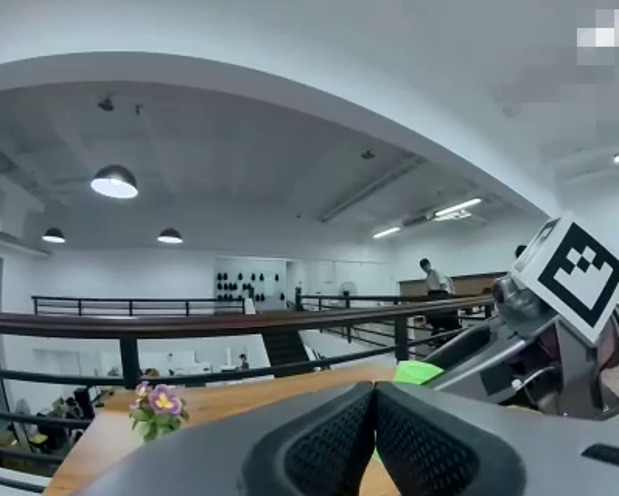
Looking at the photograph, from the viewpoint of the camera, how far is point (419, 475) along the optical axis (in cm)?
5.6

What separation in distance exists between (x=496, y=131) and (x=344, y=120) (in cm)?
211.4

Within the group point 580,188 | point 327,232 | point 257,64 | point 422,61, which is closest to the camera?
point 257,64

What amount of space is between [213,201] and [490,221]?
6076 millimetres

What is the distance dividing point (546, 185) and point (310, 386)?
14.603 feet

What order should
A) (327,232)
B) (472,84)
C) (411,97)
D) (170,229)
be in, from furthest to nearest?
1. (327,232)
2. (170,229)
3. (472,84)
4. (411,97)

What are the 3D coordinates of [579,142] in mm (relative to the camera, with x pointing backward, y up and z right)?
(-2043, 1914, 4123)

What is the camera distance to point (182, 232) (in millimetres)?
5139

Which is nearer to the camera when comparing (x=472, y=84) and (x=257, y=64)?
(x=257, y=64)

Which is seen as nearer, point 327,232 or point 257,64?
point 257,64

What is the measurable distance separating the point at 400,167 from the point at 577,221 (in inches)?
161.92

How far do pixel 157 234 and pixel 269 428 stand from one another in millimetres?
5903

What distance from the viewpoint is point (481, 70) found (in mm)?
1925

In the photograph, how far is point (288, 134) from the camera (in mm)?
3306

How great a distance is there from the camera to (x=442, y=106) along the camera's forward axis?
1613 millimetres

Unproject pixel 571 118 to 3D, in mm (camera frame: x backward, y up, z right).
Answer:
(-1778, 2002, 3454)

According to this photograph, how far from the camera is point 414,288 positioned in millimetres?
4884

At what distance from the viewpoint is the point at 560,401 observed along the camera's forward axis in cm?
8.4

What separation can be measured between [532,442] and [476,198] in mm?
5131

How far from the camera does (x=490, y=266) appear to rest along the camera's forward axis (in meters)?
3.78

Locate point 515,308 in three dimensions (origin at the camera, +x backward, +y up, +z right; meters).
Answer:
(-0.128, -0.045, 0.153)

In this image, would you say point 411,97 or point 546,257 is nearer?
point 546,257

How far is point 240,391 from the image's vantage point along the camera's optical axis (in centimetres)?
68.3
